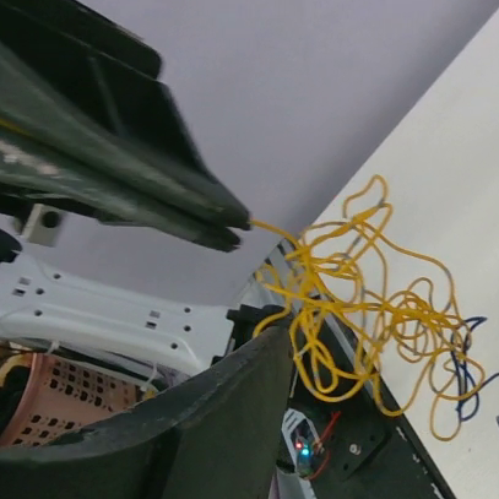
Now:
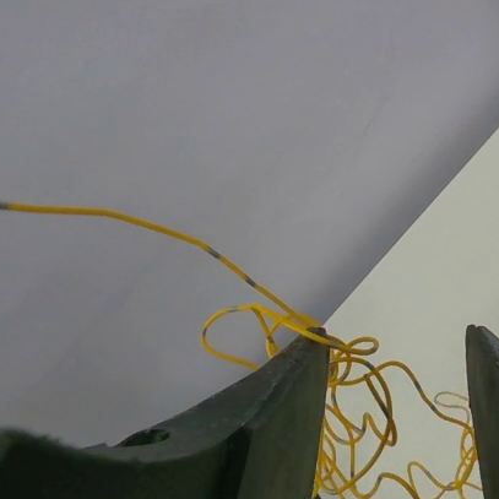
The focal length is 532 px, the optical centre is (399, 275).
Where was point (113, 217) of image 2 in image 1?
hidden
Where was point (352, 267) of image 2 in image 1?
[391, 111]
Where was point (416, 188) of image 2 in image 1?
[459, 20]
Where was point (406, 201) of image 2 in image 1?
[448, 36]
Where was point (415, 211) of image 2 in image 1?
[458, 48]
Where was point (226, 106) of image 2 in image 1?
out of view
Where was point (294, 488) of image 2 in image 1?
on the gripper
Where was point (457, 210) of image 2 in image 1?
out of view
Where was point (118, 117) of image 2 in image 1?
out of view
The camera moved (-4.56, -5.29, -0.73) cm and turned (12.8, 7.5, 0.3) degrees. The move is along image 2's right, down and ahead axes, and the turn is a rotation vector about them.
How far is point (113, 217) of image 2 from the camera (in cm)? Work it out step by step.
Same point in image 1: hidden, so can't triangulate
Depth by eye ≈ 62.6 cm
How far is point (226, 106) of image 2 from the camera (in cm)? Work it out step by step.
Same point in image 1: out of view, so can't triangulate
Depth by eye ≈ 65.2 cm
